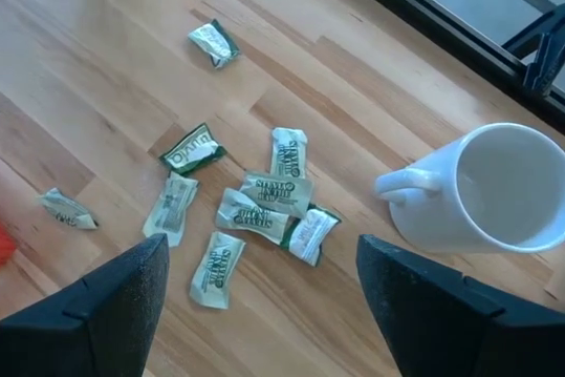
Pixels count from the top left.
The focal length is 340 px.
**Question:** So that the arms' paths don't cross, which object should the left-hand arm in the image handle, the white mug or the pale green sachet @ <210, 286>?
**Answer:** the pale green sachet

**Question:** Which direction should a lid resting on the white mug be shifted in the image to cover the pale green sachet @ <210, 286> instead, left or right?
**Answer:** left

**Question:** Reading the photo row by row from the top, which of the pale green sachet @ <210, 286> or the white mug would you reach first?
**Answer:** the white mug

**Question:** If a scanner read this picture from top to bottom, which of the white mug or the pale green sachet @ <210, 286> would get scanned first?
**Answer:** the white mug

